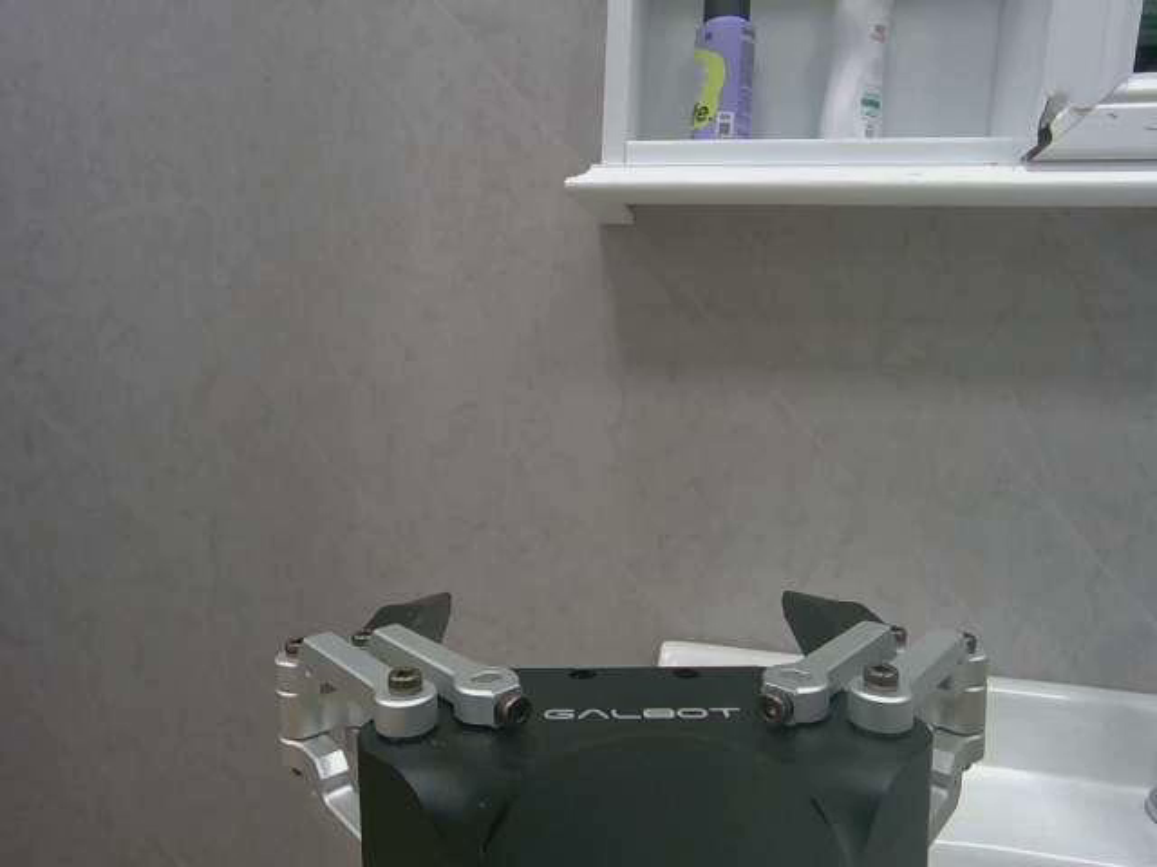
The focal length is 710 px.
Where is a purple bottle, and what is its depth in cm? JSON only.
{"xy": [725, 44], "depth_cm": 50.2}
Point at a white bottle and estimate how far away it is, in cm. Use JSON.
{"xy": [854, 103], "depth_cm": 50.4}
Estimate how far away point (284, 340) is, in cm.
67.4
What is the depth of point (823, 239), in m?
0.56
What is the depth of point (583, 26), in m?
0.58
